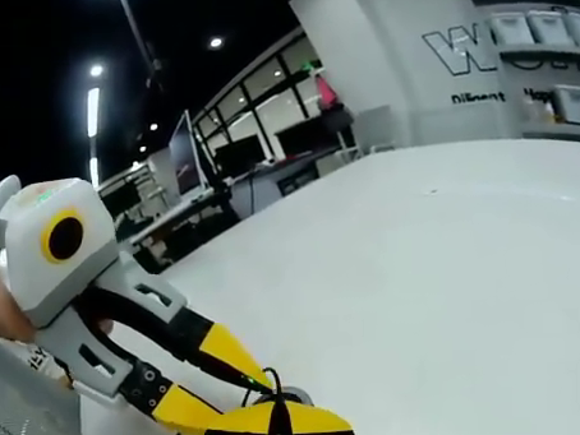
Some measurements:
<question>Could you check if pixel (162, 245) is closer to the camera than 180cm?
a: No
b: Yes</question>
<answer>a</answer>
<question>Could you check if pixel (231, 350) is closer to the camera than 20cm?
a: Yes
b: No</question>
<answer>a</answer>
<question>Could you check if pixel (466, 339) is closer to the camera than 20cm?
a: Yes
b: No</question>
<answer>a</answer>
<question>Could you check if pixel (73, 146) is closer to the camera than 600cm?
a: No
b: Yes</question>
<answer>b</answer>
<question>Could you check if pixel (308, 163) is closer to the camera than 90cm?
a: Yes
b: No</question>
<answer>b</answer>
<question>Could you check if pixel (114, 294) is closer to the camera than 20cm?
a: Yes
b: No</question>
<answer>a</answer>
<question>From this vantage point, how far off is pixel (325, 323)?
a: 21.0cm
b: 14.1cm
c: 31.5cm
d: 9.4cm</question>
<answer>a</answer>
